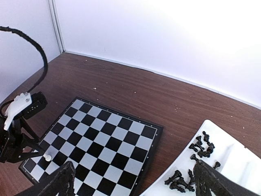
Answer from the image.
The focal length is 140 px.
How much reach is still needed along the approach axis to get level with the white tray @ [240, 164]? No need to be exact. Moving straight along its axis, the tool tip reaches the level of the white tray @ [240, 164] after 10 centimeters.
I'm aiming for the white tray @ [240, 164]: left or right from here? With respect to the fingers, the white tray @ [240, 164] is located on the right.
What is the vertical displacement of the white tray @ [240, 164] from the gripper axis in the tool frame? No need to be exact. In the wrist camera image, the vertical offset of the white tray @ [240, 164] from the gripper's pointing line is 18 centimeters down.
